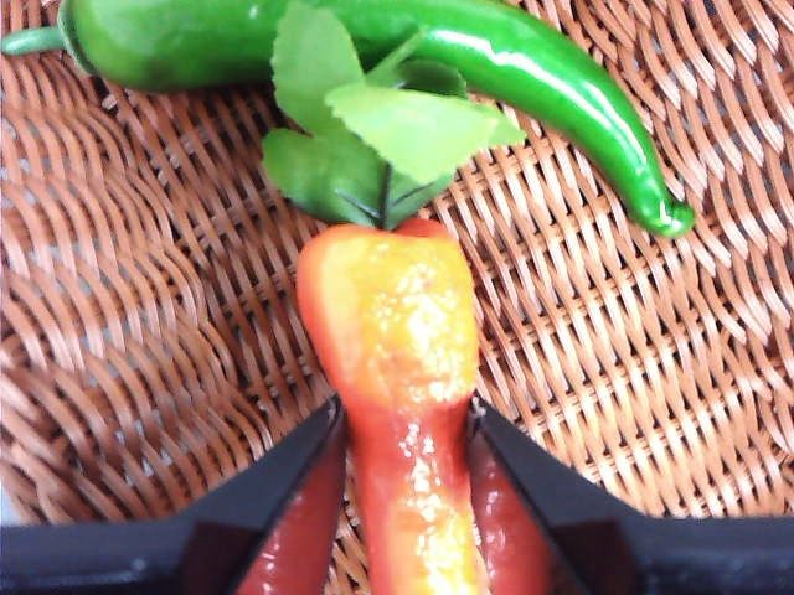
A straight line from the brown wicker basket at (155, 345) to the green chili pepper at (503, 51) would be 11.0cm long.
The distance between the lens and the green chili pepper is 13.6cm.
